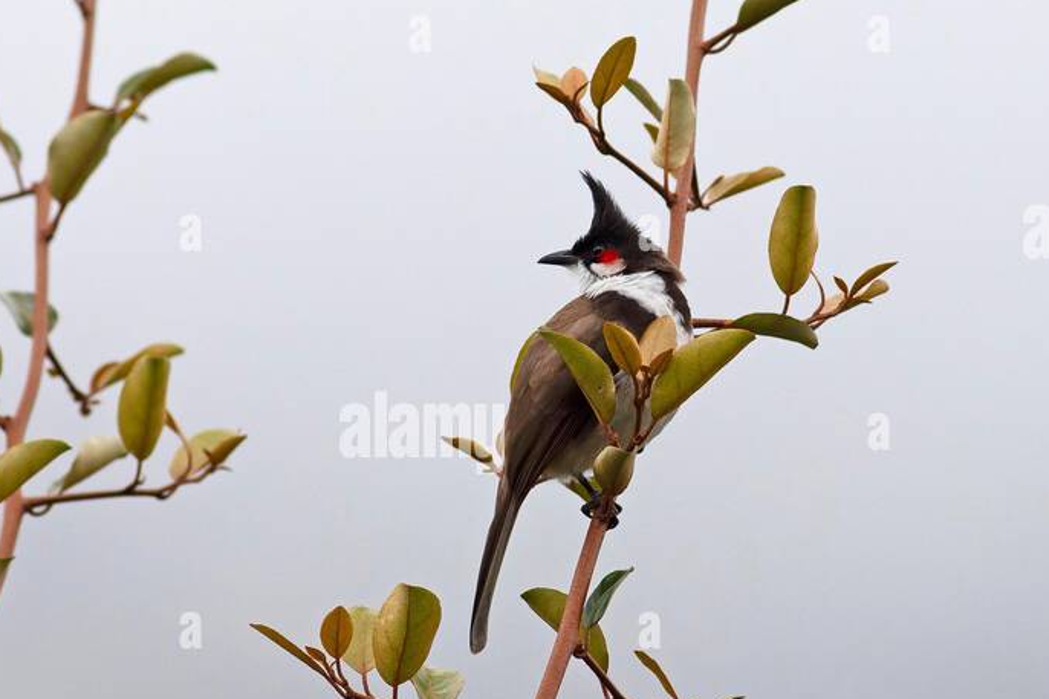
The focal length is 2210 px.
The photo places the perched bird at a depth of 81.5 centimeters.
